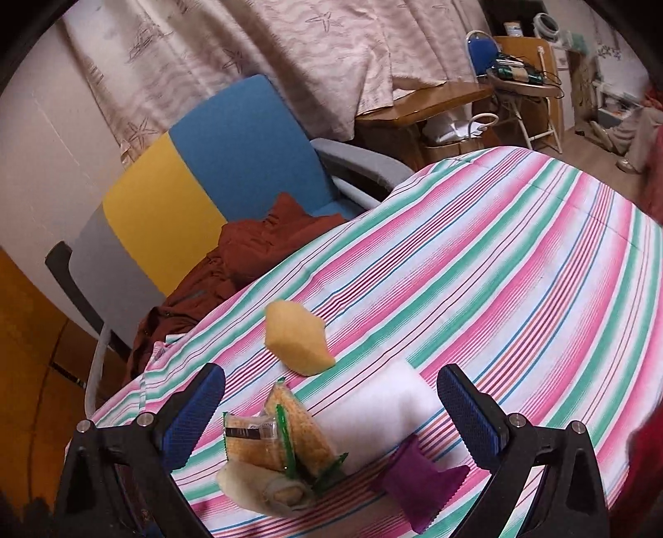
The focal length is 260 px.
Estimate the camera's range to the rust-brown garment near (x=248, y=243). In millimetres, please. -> Around 390 mm.
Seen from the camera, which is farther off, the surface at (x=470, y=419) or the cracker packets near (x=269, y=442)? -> It would be the cracker packets near (x=269, y=442).
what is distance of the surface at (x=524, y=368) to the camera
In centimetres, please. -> Roughly 16.0 cm from the viewpoint.
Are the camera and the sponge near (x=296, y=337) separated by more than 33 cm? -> No.
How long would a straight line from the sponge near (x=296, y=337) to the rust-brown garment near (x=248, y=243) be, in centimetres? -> Close to 23.2 cm.
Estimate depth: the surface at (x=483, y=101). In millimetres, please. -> About 636 mm from the camera.
